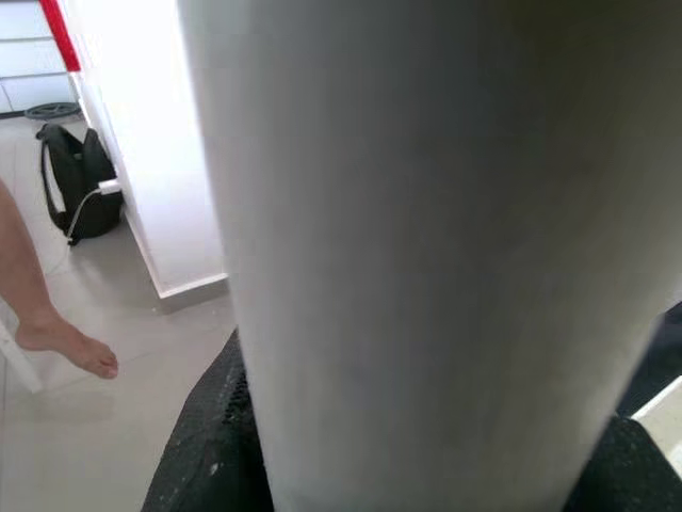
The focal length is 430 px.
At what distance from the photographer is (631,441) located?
65 mm

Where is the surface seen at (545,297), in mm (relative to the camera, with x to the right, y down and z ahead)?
(22, 5, 47)

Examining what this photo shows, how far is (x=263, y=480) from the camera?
0.065 meters

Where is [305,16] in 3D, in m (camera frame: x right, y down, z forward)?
(-0.003, -0.022, 0.040)

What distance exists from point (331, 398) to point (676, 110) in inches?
1.94

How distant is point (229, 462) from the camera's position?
2.39 inches

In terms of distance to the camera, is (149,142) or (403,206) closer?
(403,206)

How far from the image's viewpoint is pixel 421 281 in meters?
0.047

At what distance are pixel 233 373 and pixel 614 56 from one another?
0.066 metres

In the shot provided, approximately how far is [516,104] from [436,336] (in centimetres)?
2.6

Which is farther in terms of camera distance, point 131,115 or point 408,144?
point 131,115

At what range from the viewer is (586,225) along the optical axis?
4.4cm

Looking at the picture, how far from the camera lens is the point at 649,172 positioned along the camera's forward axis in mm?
43

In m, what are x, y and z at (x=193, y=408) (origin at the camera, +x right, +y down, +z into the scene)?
(-0.024, 0.024, 0.069)

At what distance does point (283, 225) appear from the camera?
0.164 ft

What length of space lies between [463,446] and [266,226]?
3.8cm

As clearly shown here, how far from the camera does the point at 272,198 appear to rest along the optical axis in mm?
49

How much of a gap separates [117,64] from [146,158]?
20.4 cm

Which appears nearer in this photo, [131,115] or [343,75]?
[343,75]

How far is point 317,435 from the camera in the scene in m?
0.060

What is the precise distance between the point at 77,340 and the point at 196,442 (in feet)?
3.339
